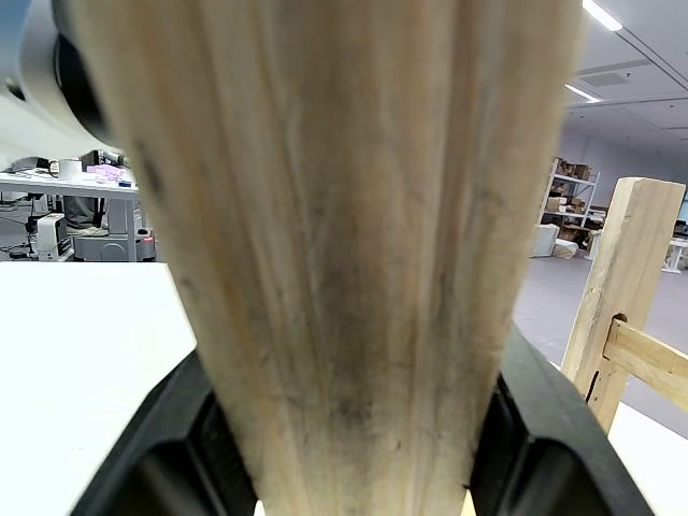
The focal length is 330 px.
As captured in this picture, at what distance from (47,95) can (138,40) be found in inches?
5.60

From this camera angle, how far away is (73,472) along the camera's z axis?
0.22 m

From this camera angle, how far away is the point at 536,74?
0.05 metres

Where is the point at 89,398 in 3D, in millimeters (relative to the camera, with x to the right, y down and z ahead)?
(-239, 112, 293)

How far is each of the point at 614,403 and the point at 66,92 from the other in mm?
357

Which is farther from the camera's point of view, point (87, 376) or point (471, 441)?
point (87, 376)

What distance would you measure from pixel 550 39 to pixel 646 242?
0.645 feet

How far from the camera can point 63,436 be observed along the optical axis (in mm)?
249

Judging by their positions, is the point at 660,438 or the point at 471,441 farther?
the point at 660,438

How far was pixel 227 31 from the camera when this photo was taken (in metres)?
0.05

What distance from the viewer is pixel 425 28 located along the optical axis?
5.0cm

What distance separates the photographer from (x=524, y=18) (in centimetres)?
5.1

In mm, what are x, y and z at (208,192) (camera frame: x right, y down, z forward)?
(-23, -12, 50)

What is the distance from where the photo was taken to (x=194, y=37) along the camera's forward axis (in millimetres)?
51

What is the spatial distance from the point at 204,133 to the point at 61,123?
153 millimetres

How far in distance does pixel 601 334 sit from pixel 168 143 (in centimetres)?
25.6

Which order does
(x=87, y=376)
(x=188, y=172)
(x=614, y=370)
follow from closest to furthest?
(x=188, y=172)
(x=614, y=370)
(x=87, y=376)

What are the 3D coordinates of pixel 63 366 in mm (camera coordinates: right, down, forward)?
(-295, 93, 329)

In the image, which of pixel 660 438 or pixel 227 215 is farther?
pixel 660 438

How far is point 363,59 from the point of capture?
0.169 ft

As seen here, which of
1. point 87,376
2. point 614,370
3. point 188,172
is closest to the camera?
point 188,172

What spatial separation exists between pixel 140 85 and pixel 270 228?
3.2 cm

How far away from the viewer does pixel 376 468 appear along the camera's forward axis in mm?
66
